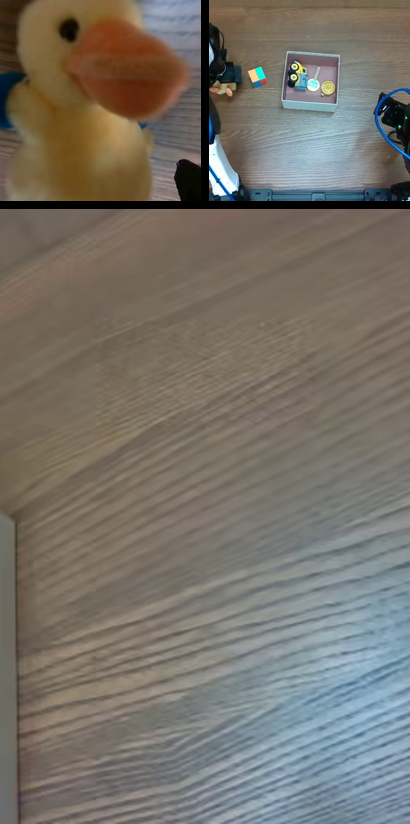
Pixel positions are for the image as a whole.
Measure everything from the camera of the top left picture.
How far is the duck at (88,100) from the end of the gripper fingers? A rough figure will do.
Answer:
5 centimeters from the fingertips.
